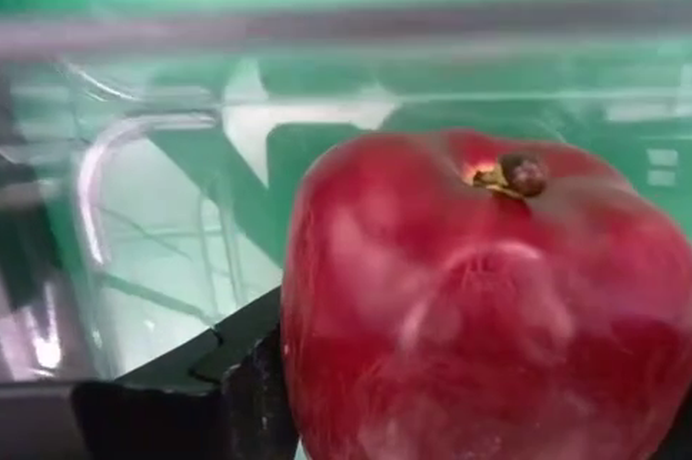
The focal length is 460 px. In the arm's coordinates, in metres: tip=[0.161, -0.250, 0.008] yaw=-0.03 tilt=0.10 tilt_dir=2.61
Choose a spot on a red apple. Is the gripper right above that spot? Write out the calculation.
Red apple: at (492, 305)
Spot straight below the gripper: (453, 291)
Error right in the picture ~ 0.005 m
Error up in the picture ~ 0.021 m (measured in the arm's xy plane; from this camera angle, the point appears below the landing spot)
Picture right, in the arm's axes = (cos(yaw), sin(yaw)) = (cos(-0.03), sin(-0.03)) = (1.000, -0.030)
Picture up, in the arm's axes = (-sin(yaw), cos(yaw)) = (0.030, 1.000)
Move = error right * picture right + error up * picture up = 0.005 * (1.000, -0.030) + 0.021 * (0.030, 1.000) = (0.006, 0.021) m
Target = tip + move = (0.161, -0.250) + (0.006, 0.021) = (0.167, -0.229) m
Length of the move = sqrt(0.006**2 + 0.021**2) = 0.022 m
Lined up (within 0.02 m)? 0.022 >= 0.02, so no
